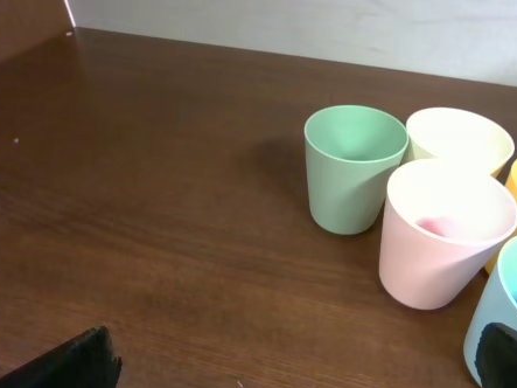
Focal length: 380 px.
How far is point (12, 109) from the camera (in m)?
0.44
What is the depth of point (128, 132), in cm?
41.4
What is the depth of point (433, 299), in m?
0.26
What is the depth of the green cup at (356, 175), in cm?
30.3
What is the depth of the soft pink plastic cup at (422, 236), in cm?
25.5
